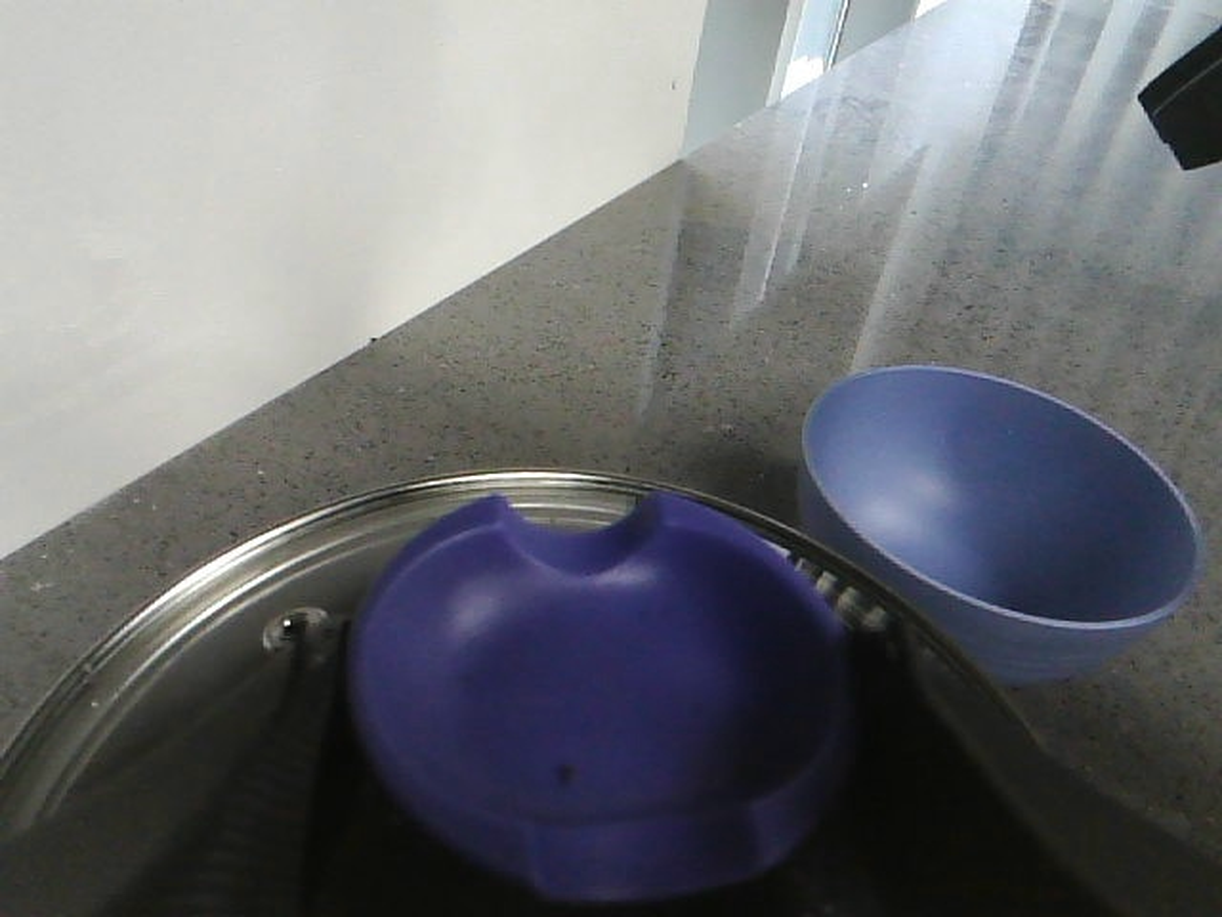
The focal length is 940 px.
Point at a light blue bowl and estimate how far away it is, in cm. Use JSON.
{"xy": [986, 497], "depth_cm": 43.0}
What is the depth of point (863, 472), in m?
0.42
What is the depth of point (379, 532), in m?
0.19
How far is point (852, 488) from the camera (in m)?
0.41
